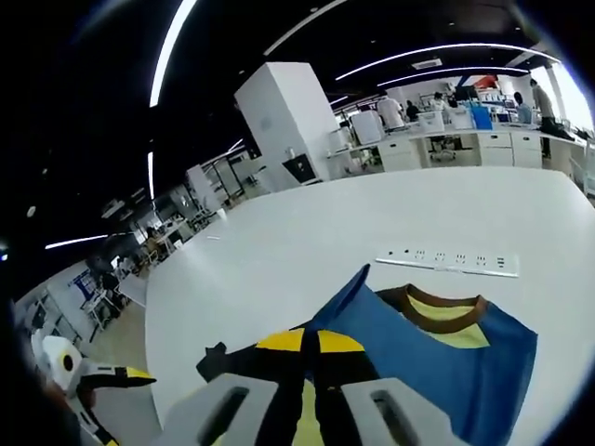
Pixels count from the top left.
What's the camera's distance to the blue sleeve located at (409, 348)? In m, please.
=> It's about 0.143 metres away.
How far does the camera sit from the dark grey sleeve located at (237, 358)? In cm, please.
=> Approximately 29.2 centimetres.
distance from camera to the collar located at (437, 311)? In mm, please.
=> I'd estimate 219 millimetres.
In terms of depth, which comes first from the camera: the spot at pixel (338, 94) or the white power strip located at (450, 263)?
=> Looks like the white power strip located at (450, 263).
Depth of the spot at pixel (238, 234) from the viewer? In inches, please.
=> I'd say 36.9 inches.
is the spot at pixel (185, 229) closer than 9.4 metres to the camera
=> Yes
